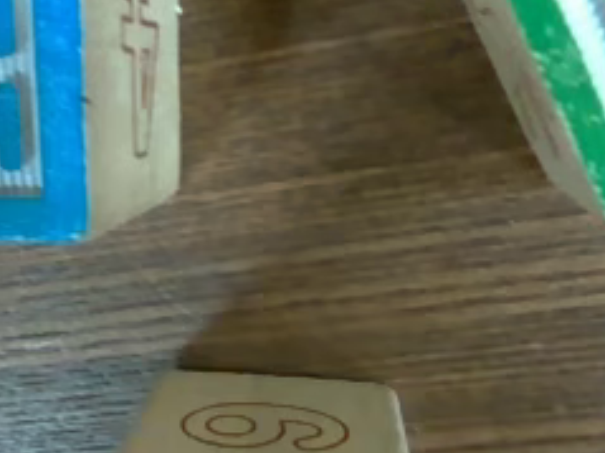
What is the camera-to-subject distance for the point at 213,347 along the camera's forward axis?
103 mm

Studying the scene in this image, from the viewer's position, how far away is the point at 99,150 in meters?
0.072

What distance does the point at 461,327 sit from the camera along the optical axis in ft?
0.322

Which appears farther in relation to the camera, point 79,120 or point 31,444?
point 31,444

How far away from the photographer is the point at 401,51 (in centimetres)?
9.3

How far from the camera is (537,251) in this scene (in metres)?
0.095

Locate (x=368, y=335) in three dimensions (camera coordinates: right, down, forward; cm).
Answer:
(0.8, 1.3, 10.0)

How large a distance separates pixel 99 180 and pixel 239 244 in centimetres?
3.0

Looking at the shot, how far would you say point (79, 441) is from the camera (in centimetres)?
10.8

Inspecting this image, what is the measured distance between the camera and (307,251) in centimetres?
9.9

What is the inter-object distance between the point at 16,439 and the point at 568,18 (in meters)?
0.087

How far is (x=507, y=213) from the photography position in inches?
3.75

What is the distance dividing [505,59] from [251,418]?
0.151 feet

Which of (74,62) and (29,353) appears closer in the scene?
(74,62)

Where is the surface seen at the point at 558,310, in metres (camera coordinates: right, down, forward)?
(0.029, 0.010, 0.096)

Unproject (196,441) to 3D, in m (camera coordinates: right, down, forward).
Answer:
(-0.011, 0.023, 0.085)

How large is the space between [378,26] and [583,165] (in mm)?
36

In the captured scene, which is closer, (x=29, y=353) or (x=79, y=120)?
(x=79, y=120)

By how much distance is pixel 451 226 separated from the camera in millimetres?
96

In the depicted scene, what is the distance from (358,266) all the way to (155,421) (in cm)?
3.0
